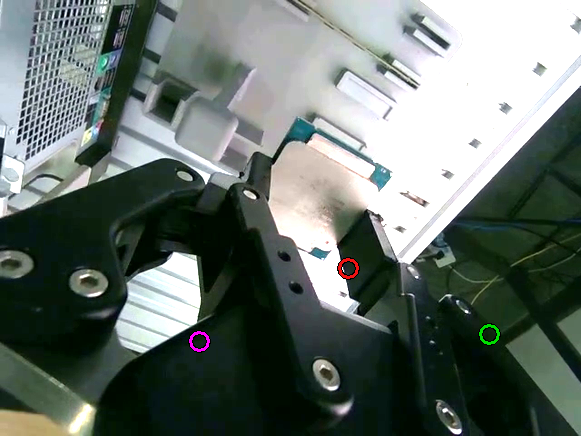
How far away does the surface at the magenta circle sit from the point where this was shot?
6.5 centimeters

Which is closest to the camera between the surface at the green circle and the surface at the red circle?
The surface at the green circle

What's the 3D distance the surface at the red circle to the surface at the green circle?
5.6 centimeters

